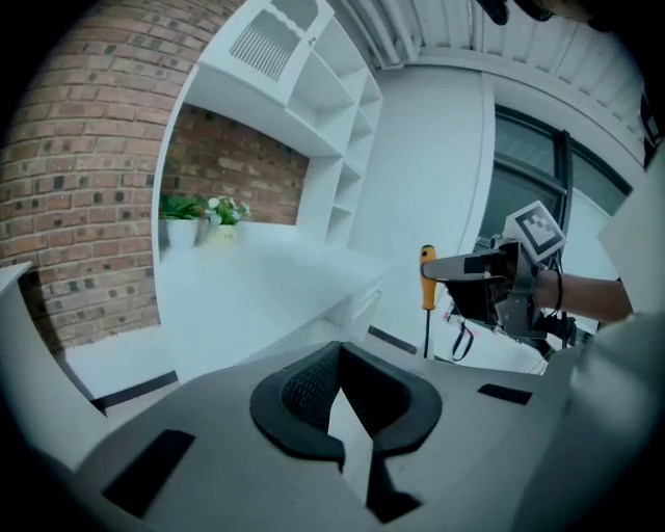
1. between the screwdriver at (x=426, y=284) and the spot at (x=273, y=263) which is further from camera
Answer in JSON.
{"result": "spot at (x=273, y=263)"}
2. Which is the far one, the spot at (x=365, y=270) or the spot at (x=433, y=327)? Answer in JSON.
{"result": "spot at (x=433, y=327)"}
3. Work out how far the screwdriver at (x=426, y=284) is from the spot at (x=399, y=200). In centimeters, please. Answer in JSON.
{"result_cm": 110}
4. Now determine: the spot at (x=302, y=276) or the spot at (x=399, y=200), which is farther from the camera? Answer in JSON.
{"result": "spot at (x=399, y=200)"}
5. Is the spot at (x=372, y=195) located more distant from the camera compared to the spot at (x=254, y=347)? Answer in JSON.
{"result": true}
